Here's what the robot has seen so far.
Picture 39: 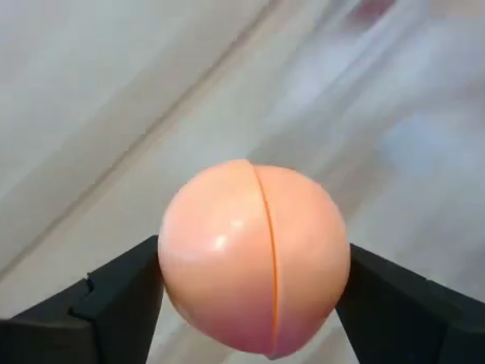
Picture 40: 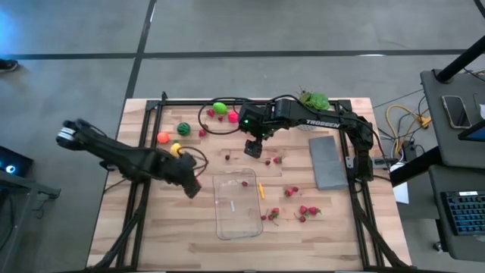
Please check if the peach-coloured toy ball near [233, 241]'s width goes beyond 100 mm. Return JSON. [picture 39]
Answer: {"answer": false}
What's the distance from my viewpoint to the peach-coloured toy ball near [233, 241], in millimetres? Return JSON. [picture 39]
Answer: {"answer_mm": 76}
